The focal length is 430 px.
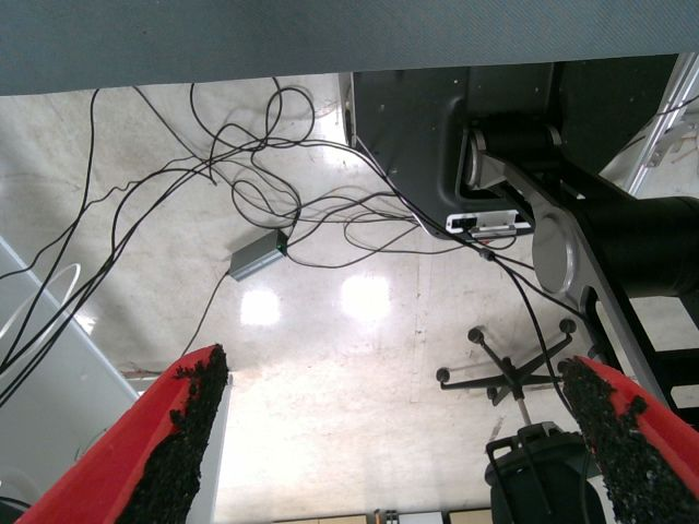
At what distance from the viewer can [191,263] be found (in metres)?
1.49

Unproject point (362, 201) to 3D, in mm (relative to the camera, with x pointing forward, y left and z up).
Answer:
(1338, -16, 204)

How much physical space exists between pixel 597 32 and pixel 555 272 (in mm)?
387

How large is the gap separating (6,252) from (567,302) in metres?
1.10

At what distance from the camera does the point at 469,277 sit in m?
1.65

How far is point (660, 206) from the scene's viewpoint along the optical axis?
50.3cm

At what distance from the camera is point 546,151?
2.617ft

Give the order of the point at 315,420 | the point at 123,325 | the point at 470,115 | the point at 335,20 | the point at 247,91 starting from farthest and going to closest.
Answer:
the point at 315,420 > the point at 123,325 > the point at 247,91 > the point at 470,115 > the point at 335,20

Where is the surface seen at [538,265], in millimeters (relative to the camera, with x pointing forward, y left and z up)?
(569, -245, 0)

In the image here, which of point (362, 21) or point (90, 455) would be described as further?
point (362, 21)

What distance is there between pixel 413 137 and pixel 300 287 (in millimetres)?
885

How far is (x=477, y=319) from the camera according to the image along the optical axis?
184.4 cm

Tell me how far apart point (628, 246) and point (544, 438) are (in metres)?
1.43

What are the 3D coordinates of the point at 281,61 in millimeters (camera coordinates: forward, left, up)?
(182, 33, 88)

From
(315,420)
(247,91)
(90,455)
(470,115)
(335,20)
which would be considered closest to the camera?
(90,455)

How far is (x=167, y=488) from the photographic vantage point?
0.07m

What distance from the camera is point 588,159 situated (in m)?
0.92

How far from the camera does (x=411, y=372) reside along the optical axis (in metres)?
2.13

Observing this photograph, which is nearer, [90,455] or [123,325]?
[90,455]

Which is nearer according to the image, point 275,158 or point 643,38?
point 643,38

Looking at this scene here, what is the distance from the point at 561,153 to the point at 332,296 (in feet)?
3.46

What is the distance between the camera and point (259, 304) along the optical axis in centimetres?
166.6

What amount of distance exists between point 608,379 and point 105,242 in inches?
61.89
